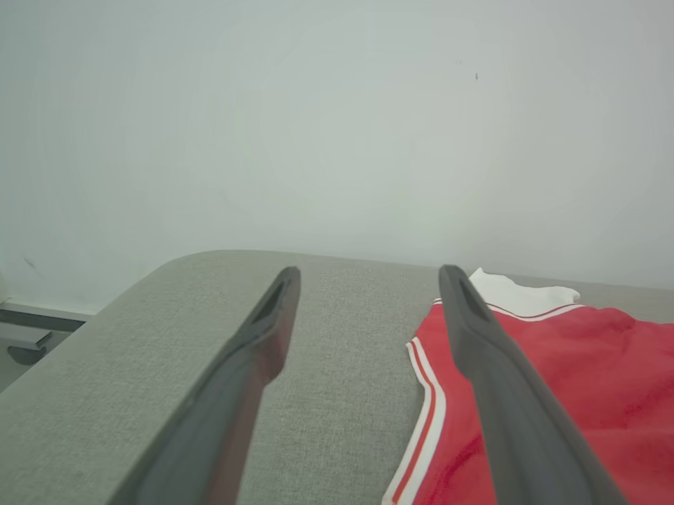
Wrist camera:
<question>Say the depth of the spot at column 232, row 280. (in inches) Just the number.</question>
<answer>16.2</answer>
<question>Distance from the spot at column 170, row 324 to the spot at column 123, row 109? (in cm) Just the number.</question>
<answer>45.8</answer>
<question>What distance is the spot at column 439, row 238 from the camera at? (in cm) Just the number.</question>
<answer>59.8</answer>
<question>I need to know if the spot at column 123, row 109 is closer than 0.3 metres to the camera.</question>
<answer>No</answer>
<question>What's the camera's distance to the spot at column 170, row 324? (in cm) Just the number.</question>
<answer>33.9</answer>
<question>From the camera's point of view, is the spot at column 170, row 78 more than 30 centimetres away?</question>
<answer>Yes</answer>
